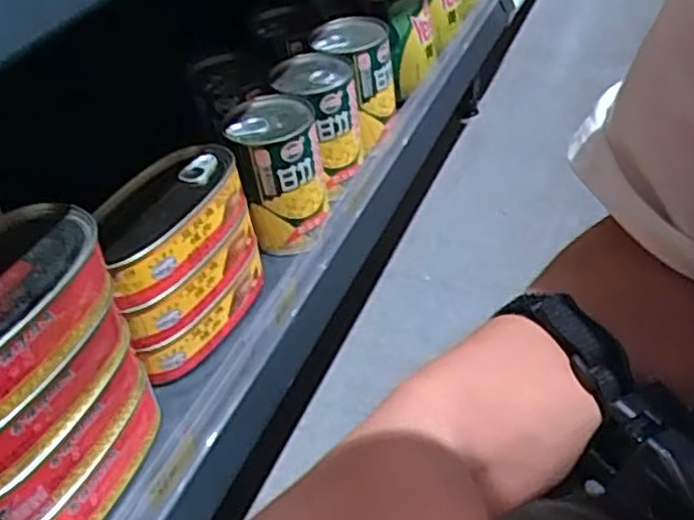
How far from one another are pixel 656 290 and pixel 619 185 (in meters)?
0.049

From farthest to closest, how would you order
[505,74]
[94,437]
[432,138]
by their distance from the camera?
1. [505,74]
2. [432,138]
3. [94,437]

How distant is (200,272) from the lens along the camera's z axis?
49.3 cm

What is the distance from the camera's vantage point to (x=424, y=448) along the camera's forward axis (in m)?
0.217

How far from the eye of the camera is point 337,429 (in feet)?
2.246

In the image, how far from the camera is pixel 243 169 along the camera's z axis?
0.553m

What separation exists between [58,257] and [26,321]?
0.046 m

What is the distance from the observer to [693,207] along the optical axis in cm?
29.6

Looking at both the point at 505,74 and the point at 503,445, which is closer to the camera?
the point at 503,445

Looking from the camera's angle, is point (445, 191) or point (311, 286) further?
point (445, 191)

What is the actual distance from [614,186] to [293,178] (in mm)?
292

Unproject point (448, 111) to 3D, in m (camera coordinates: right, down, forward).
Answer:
(0.115, -0.168, 0.817)

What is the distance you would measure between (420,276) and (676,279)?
1.734ft

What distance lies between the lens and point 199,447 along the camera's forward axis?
18.50 inches

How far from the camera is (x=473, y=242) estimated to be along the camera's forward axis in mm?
899

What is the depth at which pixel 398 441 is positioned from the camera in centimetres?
21.8

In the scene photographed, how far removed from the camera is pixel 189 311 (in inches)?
19.44

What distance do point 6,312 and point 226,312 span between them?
20.7cm

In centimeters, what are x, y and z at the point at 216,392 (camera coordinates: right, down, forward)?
(-8.9, 9.0, 48.9)

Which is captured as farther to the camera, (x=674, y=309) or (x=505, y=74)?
(x=505, y=74)

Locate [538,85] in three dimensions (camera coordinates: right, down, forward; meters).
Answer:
(0.321, -0.292, 1.209)

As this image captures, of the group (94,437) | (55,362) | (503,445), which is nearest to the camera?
(503,445)

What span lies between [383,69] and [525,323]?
1.406 ft
